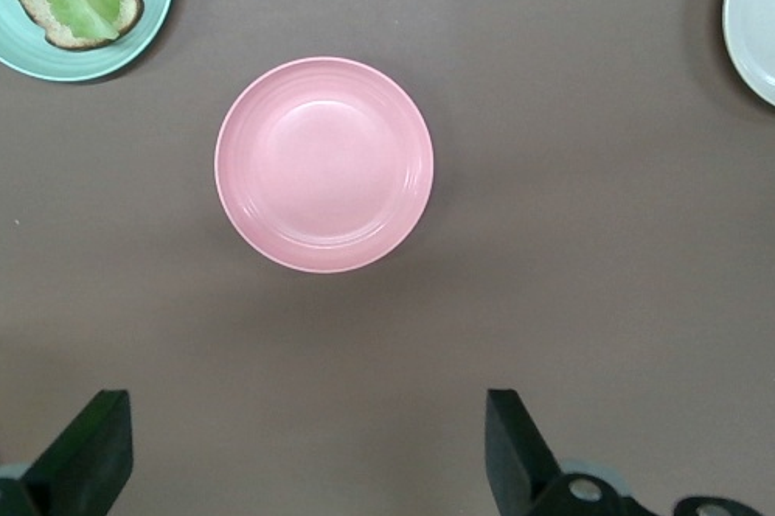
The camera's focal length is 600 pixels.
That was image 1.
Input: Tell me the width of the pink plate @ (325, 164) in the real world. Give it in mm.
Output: roughly 198 millimeters
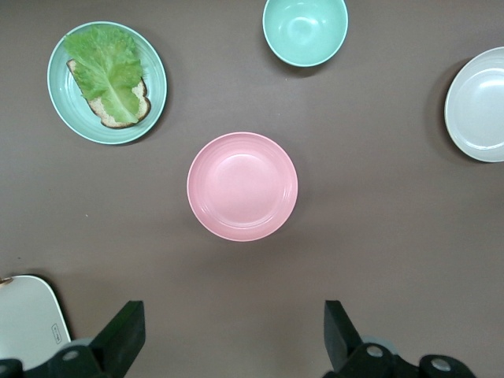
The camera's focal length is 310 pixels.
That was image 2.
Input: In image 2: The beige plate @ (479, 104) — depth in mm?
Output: The depth is 543 millimeters.
